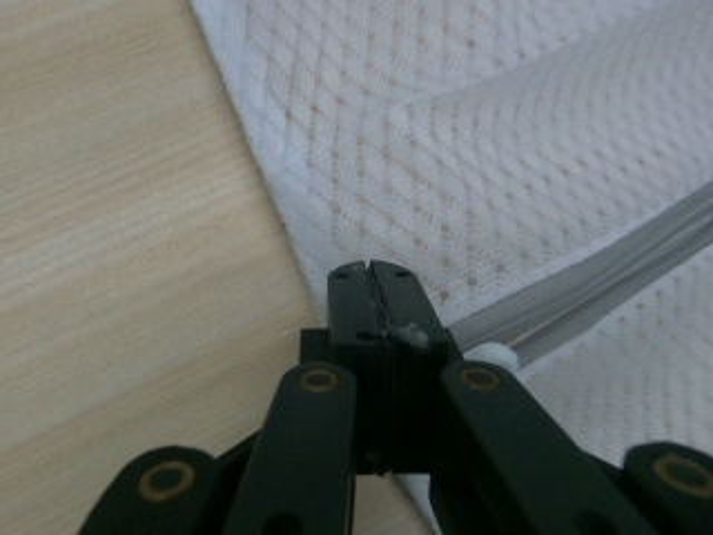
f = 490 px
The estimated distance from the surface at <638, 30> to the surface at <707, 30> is 2.6 centimetres.
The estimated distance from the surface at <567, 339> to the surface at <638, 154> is 6.8 centimetres.
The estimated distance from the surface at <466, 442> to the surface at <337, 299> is 3.3 centimetres.
